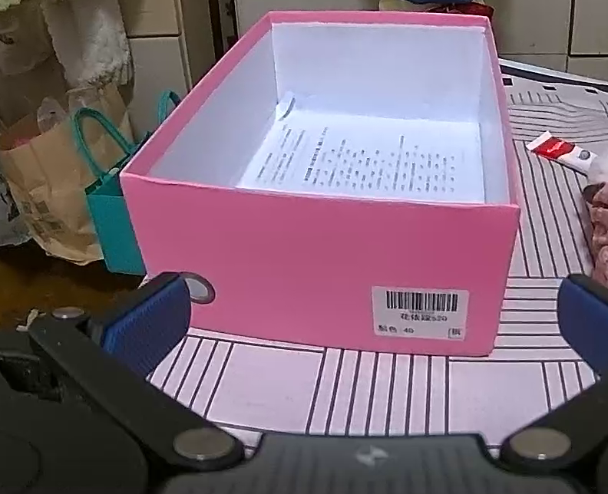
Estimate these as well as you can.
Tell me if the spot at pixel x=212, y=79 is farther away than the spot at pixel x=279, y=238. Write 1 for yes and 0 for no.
1

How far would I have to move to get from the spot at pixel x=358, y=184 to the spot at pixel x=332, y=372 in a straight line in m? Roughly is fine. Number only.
0.19

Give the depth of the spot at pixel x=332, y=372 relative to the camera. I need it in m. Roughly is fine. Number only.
0.32

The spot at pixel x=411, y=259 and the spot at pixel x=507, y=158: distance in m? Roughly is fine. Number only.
0.08

